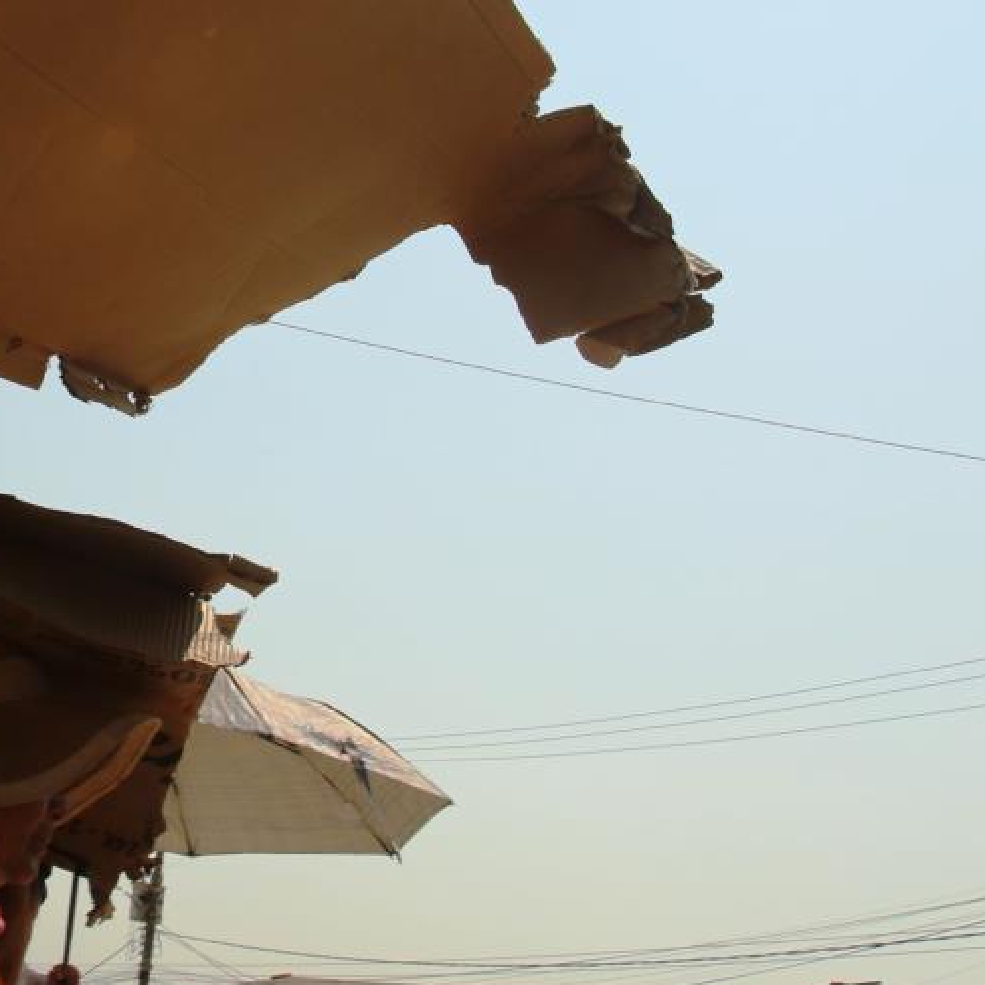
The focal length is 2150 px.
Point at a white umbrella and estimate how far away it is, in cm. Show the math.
Location: (289, 780)
Edges: (179, 764), (449, 802)
Span in the image = √((449 - 179)² + (802 - 764)²) = 273 px
Real span ≈ 56.7 cm
Depth = focal length × real span / span in the image = 2150 × 56.7 / 273 = 446.5 cm
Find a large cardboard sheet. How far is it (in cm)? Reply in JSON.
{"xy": [173, 80], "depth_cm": 151.4}
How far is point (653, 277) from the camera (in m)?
1.641
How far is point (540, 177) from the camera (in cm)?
164.4
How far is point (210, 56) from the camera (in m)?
1.502
